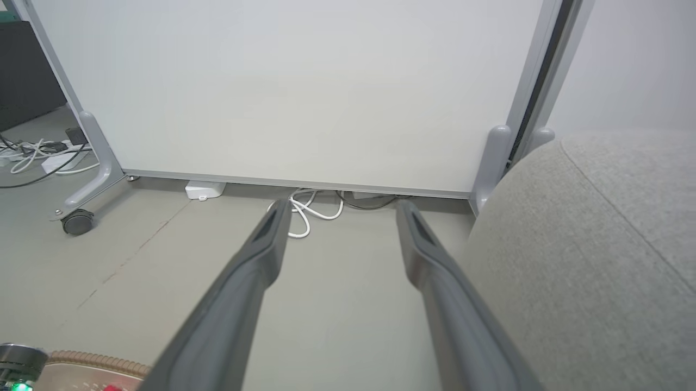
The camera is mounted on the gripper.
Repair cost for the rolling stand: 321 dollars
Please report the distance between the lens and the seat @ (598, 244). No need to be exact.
About 6 in
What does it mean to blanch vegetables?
Boil them briefly, then cool them quickly.
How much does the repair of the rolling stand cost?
The repair costs 321 dollars.
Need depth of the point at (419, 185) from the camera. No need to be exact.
About 24 in
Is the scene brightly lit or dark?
Brightly lit.
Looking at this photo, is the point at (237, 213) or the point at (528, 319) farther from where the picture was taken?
The point at (237, 213)
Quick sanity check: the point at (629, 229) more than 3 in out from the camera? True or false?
True
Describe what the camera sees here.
Two grey gripper fingers reach forward over a pale floor toward a large white panel on a wheeled frame. A rounded, light grey fabric object fills the right side, and white cables lie on the floor under and beside the panel. Part of a round container with a woven-looking rim shows at the bottom left.
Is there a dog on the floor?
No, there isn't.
